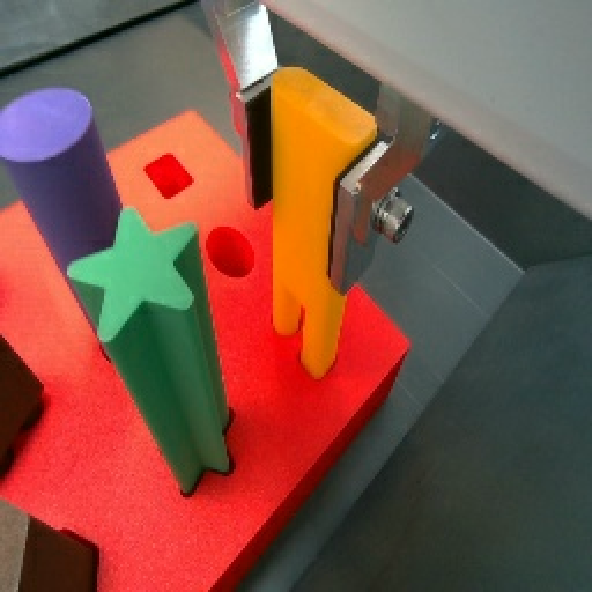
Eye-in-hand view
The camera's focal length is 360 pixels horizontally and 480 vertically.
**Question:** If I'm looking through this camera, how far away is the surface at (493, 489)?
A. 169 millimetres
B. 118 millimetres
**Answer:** A. 169 millimetres

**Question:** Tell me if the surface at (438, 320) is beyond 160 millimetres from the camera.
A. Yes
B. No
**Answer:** A. Yes

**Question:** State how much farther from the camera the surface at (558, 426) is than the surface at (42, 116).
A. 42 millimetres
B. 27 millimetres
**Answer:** A. 42 millimetres

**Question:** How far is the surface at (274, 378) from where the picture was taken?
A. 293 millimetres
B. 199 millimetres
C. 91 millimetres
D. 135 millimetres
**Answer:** B. 199 millimetres

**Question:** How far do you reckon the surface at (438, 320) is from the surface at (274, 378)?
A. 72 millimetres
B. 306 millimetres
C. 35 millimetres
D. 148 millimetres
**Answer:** D. 148 millimetres

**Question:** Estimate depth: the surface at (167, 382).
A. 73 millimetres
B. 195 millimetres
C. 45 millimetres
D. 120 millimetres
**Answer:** D. 120 millimetres

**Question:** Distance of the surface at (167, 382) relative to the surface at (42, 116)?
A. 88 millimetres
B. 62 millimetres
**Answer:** A. 88 millimetres

